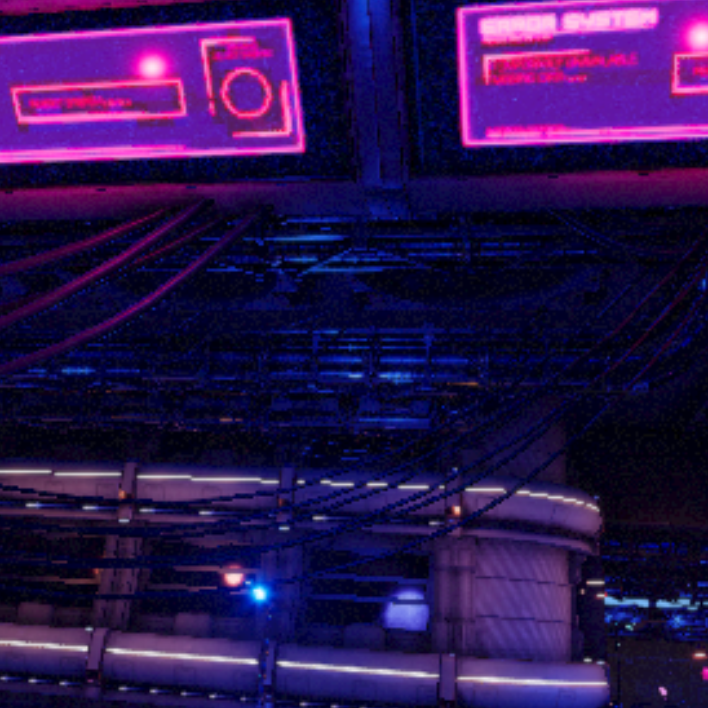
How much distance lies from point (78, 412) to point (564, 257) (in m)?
18.3

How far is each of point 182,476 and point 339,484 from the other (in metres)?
4.84

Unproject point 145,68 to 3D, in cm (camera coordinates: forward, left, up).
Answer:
(610, 158, 219)

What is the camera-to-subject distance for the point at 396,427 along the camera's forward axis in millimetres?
22265

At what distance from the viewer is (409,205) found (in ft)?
20.8

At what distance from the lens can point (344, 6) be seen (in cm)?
554

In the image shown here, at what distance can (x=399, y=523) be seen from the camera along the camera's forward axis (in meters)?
24.3

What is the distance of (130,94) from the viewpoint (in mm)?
6221

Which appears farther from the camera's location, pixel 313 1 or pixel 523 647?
pixel 523 647

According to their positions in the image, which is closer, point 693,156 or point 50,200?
point 693,156

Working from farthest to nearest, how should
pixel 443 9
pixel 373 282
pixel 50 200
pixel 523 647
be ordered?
pixel 523 647 → pixel 373 282 → pixel 50 200 → pixel 443 9

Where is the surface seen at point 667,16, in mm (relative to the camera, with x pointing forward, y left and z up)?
(5216, -2116, 2278)

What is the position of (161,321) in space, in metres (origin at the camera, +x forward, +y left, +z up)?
(23.70, 5.41, 1.07)

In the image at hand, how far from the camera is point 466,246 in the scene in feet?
32.6

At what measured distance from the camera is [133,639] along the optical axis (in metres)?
24.7

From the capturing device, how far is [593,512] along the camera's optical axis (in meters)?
25.5

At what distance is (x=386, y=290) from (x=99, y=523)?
14.4 meters

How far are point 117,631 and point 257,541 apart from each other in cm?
447

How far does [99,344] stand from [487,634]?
12.9m

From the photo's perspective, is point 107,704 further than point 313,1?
Yes

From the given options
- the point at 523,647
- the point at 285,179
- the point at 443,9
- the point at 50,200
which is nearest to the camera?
the point at 443,9

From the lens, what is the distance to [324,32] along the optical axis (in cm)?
571

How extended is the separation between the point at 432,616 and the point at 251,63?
2073 cm
